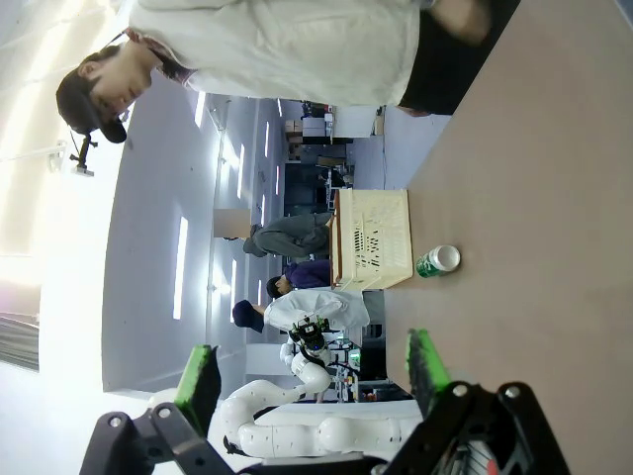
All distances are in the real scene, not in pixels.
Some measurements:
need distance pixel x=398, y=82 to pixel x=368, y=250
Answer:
44.1 centimetres.
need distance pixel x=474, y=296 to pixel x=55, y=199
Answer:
292.0 centimetres.
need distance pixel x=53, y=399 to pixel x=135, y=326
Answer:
91.6 centimetres.
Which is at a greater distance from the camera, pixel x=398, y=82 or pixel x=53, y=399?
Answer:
Pixel x=53, y=399.
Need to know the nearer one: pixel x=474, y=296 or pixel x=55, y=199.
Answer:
Pixel x=474, y=296.
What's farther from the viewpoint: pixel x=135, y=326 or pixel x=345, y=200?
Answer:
Pixel x=135, y=326.
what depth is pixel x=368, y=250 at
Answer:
94.8 centimetres.
